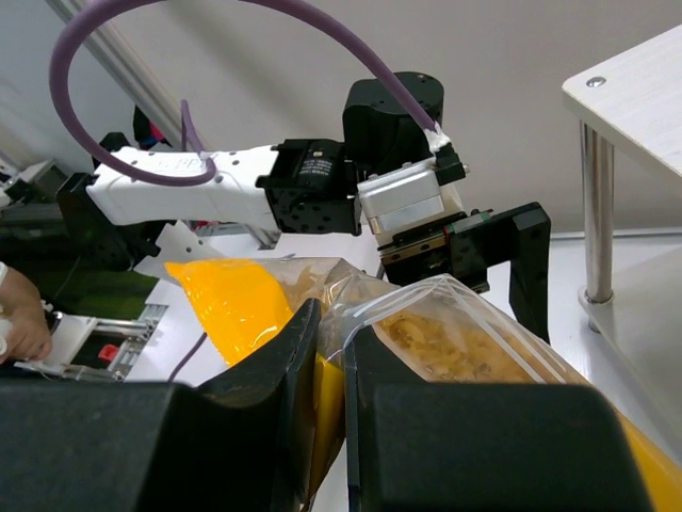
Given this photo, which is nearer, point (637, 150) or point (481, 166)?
point (637, 150)

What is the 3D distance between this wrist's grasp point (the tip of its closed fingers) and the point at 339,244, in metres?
0.694

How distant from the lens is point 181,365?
0.801 m

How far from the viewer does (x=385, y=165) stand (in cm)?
30.7

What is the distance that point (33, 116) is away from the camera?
7.350 ft

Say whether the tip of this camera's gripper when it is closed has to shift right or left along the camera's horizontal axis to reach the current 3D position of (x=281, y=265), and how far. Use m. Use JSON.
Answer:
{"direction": "left", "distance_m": 0.023}

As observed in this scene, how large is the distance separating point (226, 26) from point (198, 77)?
0.383 ft

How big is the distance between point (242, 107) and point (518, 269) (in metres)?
0.562

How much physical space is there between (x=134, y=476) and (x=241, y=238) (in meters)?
1.008

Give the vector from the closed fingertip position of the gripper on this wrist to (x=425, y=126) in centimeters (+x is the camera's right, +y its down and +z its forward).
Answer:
(4.7, -8.8, 7.8)

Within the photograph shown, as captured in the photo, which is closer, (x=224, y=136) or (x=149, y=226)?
(x=149, y=226)

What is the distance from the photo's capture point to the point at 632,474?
3.1 cm

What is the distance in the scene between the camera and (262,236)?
92.4cm

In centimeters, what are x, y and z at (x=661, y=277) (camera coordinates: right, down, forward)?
(35.8, 2.9, 47.6)

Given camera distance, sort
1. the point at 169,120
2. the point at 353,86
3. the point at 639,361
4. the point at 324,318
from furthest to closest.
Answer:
1. the point at 169,120
2. the point at 639,361
3. the point at 353,86
4. the point at 324,318

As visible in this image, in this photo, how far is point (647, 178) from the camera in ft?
1.869

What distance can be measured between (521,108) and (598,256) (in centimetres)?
22.6

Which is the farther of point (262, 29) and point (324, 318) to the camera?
point (262, 29)

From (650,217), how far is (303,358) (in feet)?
2.277

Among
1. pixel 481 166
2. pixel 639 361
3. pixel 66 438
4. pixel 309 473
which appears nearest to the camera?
pixel 66 438

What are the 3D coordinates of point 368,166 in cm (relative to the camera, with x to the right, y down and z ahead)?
(1.4, -6.6, 32.2)

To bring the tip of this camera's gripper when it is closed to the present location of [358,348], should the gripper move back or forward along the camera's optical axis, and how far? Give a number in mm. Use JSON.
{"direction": "back", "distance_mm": 54}

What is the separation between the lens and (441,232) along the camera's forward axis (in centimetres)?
26.9

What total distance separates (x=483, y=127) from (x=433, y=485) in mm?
614

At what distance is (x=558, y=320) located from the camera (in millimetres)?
567

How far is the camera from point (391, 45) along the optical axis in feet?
1.736

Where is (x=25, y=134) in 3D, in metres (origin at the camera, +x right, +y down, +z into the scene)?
(-1.861, -0.675, 2.365)
